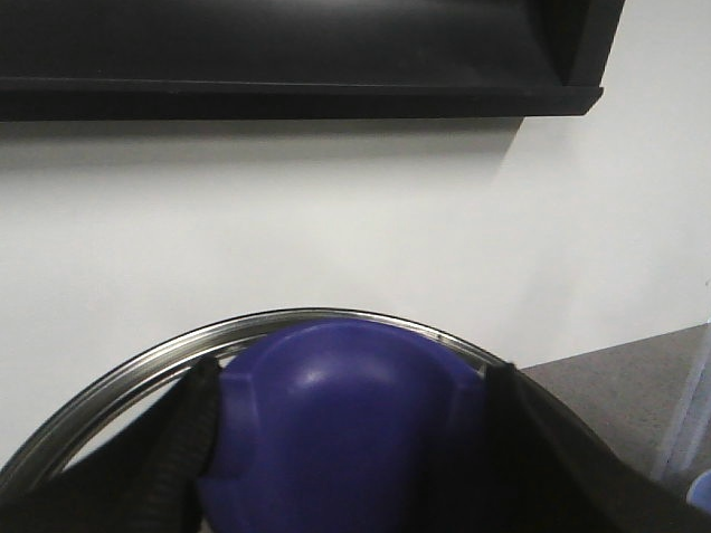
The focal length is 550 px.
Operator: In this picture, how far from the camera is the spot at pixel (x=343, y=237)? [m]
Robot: Roughly 0.464 m from the viewpoint.
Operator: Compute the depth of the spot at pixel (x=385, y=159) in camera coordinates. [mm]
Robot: 449 mm or so.
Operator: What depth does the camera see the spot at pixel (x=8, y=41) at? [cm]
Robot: Roughly 26.9 cm from the viewpoint.
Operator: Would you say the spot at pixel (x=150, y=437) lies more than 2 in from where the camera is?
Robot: Yes.
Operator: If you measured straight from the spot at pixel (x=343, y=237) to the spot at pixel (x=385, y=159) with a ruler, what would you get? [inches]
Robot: roughly 2.9 in
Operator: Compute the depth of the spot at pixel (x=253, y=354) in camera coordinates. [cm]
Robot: The depth is 11.4 cm.
